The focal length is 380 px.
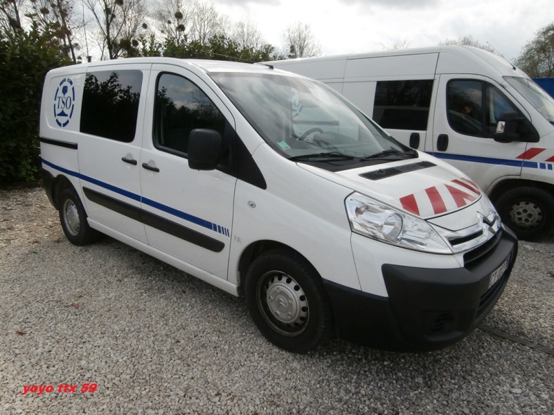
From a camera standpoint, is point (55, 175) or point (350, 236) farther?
point (55, 175)

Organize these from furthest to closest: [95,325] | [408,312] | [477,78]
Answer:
[477,78], [95,325], [408,312]

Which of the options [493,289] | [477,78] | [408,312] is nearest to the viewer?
[408,312]

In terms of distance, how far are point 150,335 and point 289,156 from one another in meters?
1.56

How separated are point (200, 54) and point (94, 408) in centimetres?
1333

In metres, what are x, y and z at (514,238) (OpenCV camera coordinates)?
(1.63, 0.22, 2.64)

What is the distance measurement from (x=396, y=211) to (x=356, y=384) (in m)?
1.04

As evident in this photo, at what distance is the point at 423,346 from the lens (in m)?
2.03

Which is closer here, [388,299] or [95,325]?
[388,299]

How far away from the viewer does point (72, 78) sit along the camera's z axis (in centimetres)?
395

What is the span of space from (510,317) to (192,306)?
246 centimetres

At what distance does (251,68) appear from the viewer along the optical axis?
121 inches

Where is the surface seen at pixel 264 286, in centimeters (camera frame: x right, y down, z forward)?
(-8, 52, 250)

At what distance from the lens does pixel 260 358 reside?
244 cm

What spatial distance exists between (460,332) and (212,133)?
180cm

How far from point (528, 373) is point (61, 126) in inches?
179

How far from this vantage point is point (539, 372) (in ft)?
7.70

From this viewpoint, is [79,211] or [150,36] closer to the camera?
[79,211]

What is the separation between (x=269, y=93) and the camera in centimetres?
281

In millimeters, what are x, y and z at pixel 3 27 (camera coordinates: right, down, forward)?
(-4597, -3028, 6441)

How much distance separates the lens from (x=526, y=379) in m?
2.29

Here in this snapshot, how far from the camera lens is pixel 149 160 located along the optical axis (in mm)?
2982

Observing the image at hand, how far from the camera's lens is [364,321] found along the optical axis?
80.8 inches
